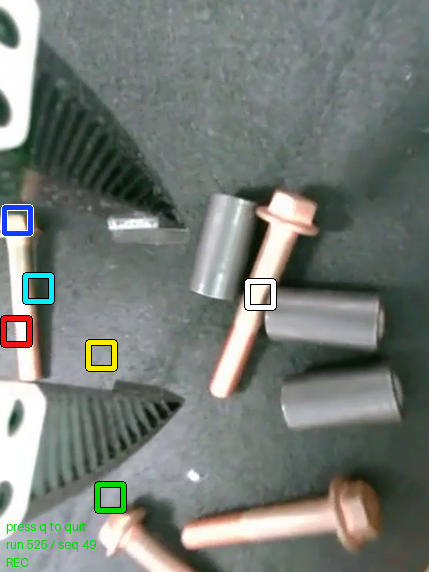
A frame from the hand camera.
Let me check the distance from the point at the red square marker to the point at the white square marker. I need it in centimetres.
11.1 centimeters
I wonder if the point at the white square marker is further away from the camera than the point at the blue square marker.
No
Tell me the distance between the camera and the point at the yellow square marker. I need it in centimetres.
18.2 centimeters
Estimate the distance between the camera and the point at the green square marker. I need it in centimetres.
18.5 centimeters
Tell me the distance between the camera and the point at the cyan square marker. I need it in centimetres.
19.8 centimeters
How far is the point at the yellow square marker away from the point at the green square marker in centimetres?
5.3 centimeters
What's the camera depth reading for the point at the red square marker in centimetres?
20.4 centimeters
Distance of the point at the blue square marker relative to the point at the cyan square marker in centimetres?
3.0 centimeters
